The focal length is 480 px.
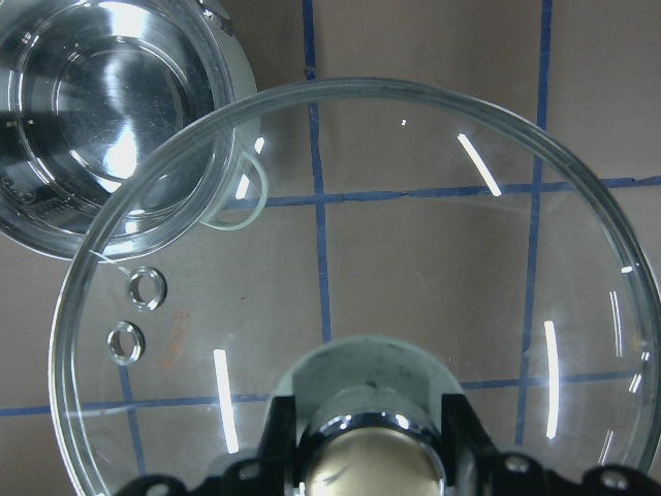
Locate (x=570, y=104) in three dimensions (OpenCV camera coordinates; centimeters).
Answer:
(24.7, -14.8, 49.7)

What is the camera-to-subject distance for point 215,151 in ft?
1.240

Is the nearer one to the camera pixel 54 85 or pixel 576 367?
pixel 54 85

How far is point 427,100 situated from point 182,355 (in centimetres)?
46.7

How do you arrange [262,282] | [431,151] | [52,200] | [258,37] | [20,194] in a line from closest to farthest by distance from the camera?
[20,194] < [52,200] < [258,37] < [431,151] < [262,282]

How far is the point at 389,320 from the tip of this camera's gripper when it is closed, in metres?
0.403

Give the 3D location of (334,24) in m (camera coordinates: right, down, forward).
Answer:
(0.001, -0.221, 0.474)

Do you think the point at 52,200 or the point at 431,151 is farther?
the point at 431,151

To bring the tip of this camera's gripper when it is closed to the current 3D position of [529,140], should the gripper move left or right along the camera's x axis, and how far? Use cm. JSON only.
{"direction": "right", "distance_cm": 6.5}

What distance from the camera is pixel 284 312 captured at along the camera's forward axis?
1.819 ft

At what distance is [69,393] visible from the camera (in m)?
0.193

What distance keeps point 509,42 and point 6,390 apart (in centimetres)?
69.1

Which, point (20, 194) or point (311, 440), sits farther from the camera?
point (20, 194)

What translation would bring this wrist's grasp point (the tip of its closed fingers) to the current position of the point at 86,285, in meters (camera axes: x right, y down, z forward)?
(-0.110, -0.043, 0.032)

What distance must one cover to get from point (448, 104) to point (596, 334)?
48.8 cm

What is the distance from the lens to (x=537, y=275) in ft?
1.789

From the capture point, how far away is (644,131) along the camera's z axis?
505 millimetres

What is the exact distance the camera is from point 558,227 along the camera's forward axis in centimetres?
52.9

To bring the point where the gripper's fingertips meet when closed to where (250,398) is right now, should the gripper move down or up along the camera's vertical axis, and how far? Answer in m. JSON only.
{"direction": "down", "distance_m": 0.115}

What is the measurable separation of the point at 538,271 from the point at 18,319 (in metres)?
0.599

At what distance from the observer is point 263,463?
0.114m

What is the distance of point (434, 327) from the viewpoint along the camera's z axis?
0.561 metres

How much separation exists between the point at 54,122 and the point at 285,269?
10.62 inches

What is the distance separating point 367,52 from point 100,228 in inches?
14.55

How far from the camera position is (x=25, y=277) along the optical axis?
21.22 inches

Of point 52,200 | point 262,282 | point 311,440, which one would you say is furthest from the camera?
point 262,282

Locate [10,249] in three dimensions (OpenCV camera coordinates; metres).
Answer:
(-0.357, 0.002, 0.530)
